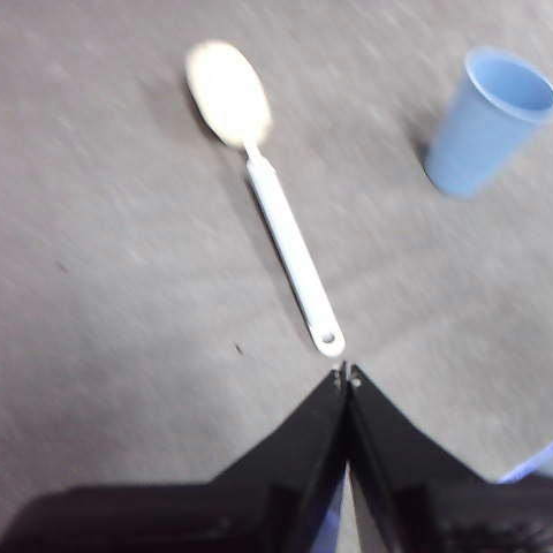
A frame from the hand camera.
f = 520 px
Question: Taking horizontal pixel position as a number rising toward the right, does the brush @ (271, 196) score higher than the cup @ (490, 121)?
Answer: No.

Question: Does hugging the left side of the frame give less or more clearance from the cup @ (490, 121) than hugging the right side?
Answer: More.

